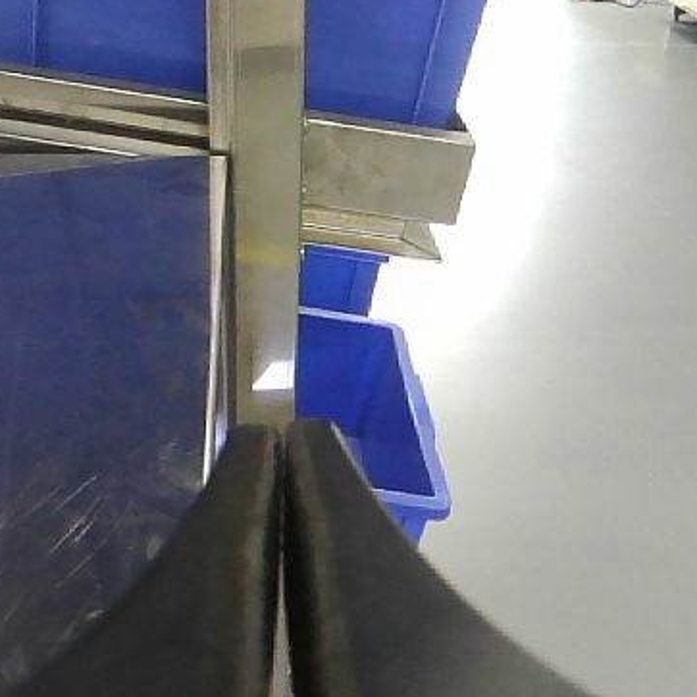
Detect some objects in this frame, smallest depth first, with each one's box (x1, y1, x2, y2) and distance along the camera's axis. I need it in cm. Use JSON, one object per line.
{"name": "blue plastic bin", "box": [297, 310, 451, 541], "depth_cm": 125.3}
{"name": "blue plastic bin", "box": [300, 245, 389, 314], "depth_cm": 129.1}

